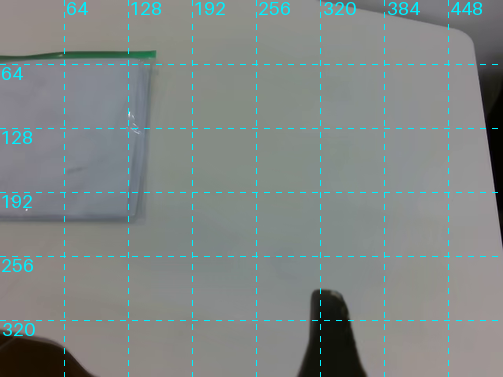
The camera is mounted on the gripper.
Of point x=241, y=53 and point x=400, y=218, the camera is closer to point x=400, y=218.
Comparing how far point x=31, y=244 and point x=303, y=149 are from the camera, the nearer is point x=31, y=244.
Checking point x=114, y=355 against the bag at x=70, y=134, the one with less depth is point x=114, y=355.
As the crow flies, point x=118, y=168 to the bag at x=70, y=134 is 0.07m.
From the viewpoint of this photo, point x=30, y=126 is 0.54m away.
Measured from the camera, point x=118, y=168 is 0.53m away.
